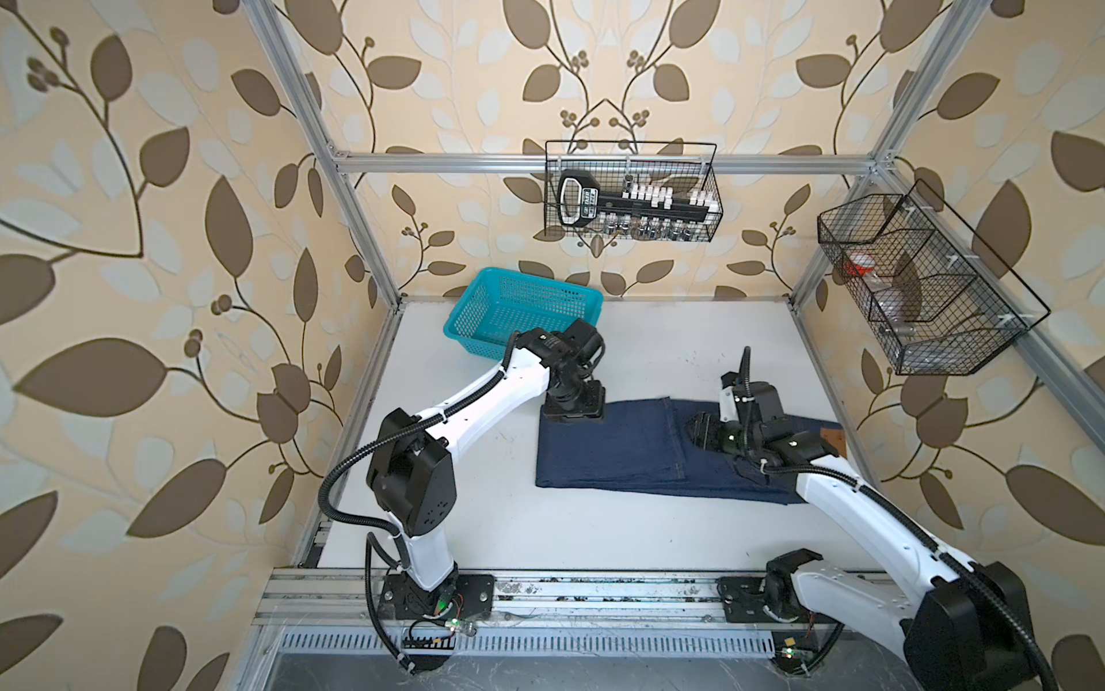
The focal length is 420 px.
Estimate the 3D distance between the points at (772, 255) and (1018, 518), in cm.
72.3
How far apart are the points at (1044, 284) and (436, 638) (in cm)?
110.5
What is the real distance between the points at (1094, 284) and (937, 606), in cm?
50.0
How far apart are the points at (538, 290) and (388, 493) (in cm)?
73.9
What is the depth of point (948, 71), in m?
0.779
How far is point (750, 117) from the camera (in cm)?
87.5
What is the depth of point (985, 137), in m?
0.704
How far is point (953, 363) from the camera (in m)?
0.666
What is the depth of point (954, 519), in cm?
76.5
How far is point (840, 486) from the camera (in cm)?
52.7
